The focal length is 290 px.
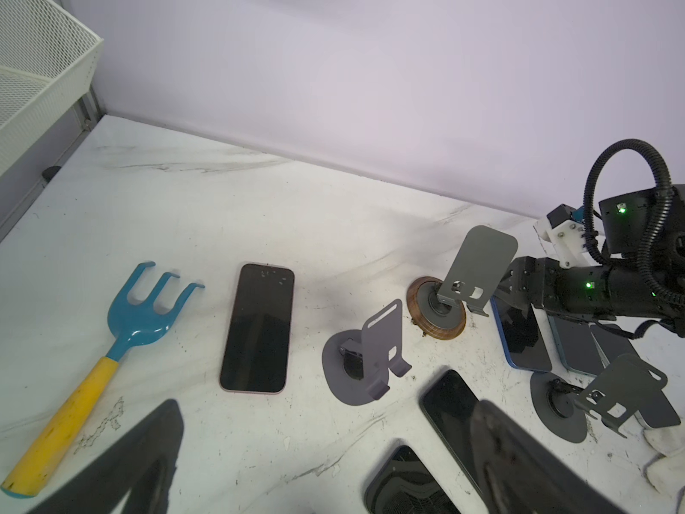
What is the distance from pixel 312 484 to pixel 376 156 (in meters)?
0.490

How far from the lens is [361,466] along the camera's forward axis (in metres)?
0.304

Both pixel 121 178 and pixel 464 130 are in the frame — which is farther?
pixel 464 130

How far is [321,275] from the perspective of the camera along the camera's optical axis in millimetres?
413

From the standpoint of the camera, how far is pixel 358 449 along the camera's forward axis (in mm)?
312

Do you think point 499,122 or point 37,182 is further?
point 499,122

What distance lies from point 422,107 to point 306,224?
27.1 cm

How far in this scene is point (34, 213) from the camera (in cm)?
33.8

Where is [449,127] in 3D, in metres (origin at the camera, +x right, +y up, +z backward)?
(0.188, 0.216, -0.518)

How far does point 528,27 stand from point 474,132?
151 mm

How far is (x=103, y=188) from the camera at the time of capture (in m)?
0.383

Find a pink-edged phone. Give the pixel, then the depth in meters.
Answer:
(259,326), 0.341 meters

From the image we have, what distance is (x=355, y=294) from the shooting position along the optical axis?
1.352 ft

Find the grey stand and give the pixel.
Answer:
(479, 262)

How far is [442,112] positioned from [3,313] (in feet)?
2.055

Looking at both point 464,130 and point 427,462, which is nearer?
point 427,462

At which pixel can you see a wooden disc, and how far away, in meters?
(439, 335), 0.411 meters

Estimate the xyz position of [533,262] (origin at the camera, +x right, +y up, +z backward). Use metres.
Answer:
(0.260, -0.007, -0.405)

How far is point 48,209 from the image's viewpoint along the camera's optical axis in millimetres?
347

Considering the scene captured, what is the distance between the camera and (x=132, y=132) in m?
0.449
